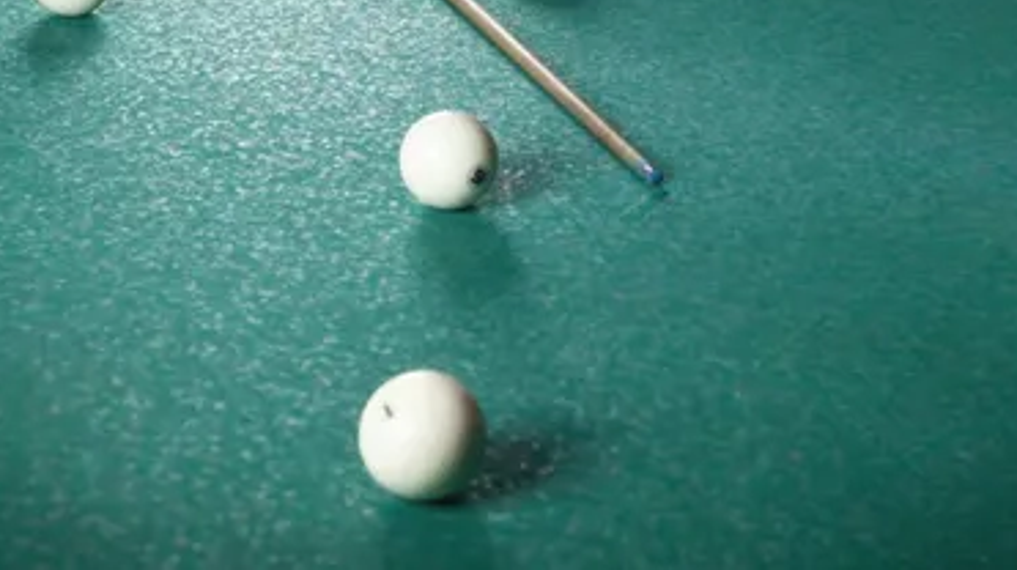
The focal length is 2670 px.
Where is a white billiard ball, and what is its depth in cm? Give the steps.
Location: (423, 437)
Opposite edges: (420, 371), (423, 500)
Span in the image = sqrt((423 - 420)^2 + (500 - 371)^2) = 129 px
True span ≈ 6.8 cm
Depth = focal length * true span / span in the image = 2670 * 6.8 / 129 = 140.7 cm
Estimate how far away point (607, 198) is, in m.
1.69
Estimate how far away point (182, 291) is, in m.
1.56
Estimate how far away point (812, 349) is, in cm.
153.9
